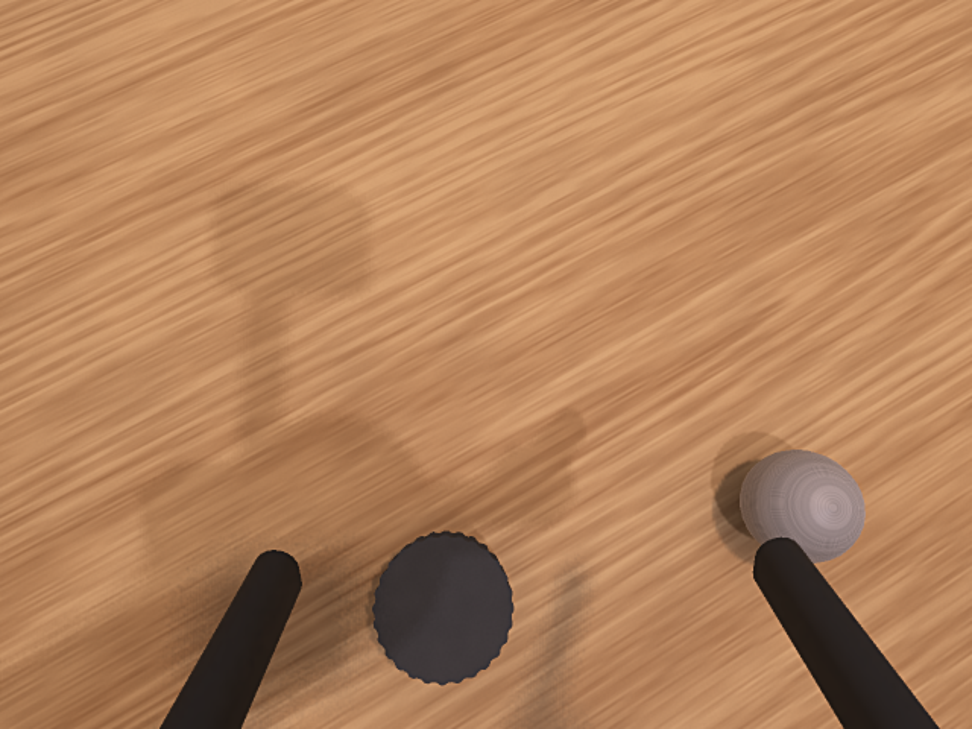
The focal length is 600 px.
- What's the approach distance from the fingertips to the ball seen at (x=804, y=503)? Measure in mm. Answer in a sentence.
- Measured along the approach axis, the fingertips are short of the ball seen at (x=804, y=503) by 71 mm.
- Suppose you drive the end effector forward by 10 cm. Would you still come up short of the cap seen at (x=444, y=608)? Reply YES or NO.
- NO.
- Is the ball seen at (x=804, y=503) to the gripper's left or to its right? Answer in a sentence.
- Relative to the gripper, the ball seen at (x=804, y=503) is on the right.
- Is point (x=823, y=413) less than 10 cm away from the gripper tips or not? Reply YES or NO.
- NO.
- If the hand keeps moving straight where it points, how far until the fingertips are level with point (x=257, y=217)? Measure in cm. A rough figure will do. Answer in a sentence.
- The forward offset of point (x=257, y=217) from the gripper's fingertips along the gripper's axis is 16 cm.
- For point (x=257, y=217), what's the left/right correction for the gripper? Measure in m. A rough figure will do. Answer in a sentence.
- Relative to the jaws, the side-to-side position of point (x=257, y=217) is 0.11 m left.
